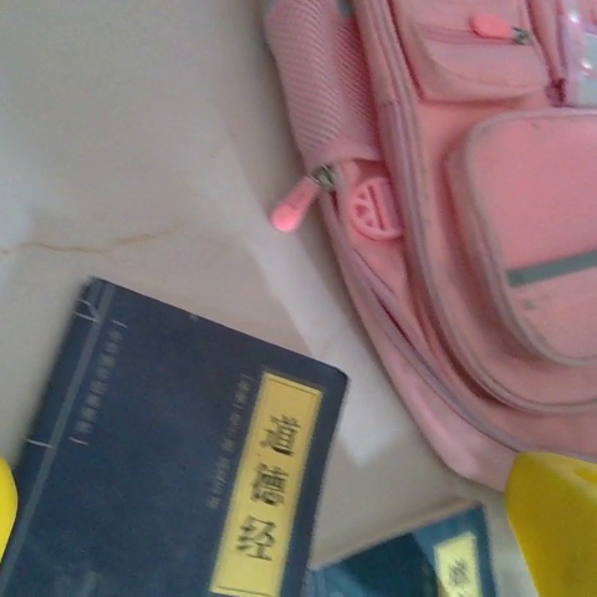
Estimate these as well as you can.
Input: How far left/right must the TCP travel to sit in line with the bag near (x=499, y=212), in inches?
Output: Right: 4.9 inches.
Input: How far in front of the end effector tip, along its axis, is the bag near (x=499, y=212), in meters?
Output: About 0.175 meters.
